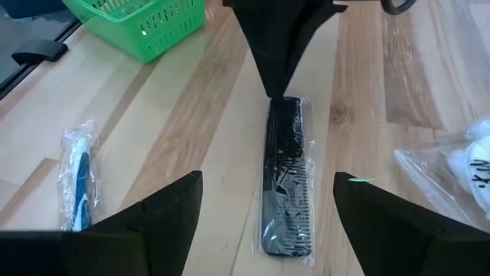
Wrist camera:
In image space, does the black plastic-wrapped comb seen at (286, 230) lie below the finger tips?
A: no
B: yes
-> B
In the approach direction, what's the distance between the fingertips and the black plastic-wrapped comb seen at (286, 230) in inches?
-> 1 inch.
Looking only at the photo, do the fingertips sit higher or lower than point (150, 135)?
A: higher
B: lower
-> B
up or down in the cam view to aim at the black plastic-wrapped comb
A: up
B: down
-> B
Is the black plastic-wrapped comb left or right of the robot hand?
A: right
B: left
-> A
